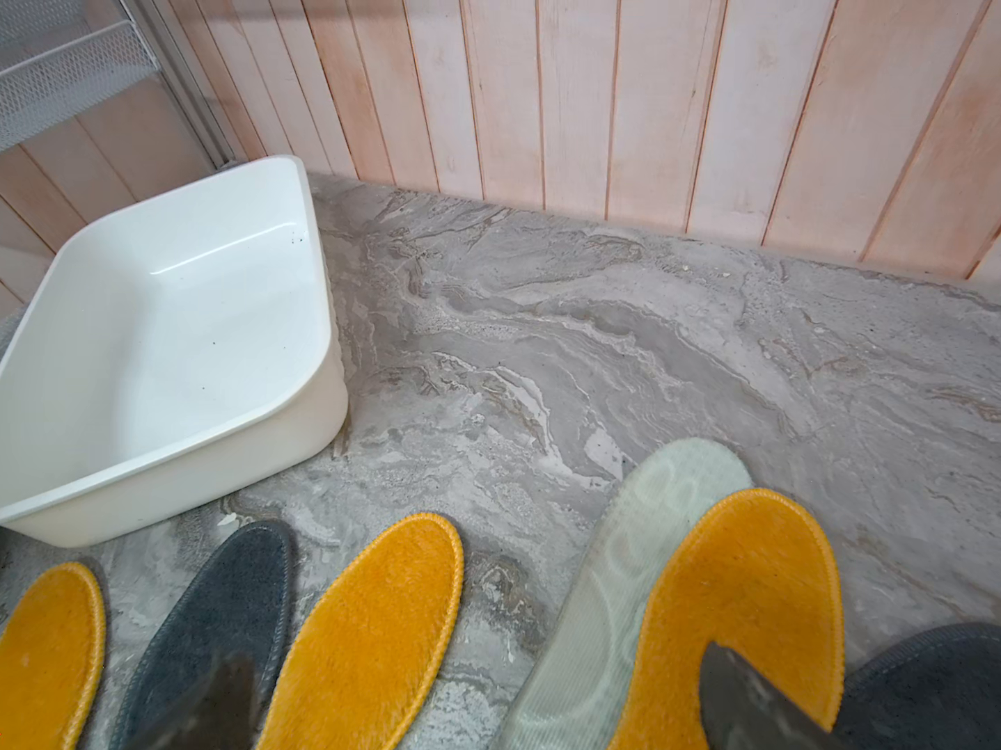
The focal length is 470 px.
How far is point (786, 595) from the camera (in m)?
0.221
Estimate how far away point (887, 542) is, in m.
0.238
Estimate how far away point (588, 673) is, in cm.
22.2
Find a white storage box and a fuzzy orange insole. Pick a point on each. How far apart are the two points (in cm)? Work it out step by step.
White storage box: at (165, 389), depth ≈ 40.1 cm
Fuzzy orange insole: at (369, 647), depth ≈ 24.4 cm
Difference in the image plane ≈ 25.1 cm
Depth difference = 40.1 - 24.4 = 15.7 cm
Total distance = sqrt(difference in the image plane^2 + depth difference^2) = sqrt(25.1^2 + 15.7^2) = 29.6 cm
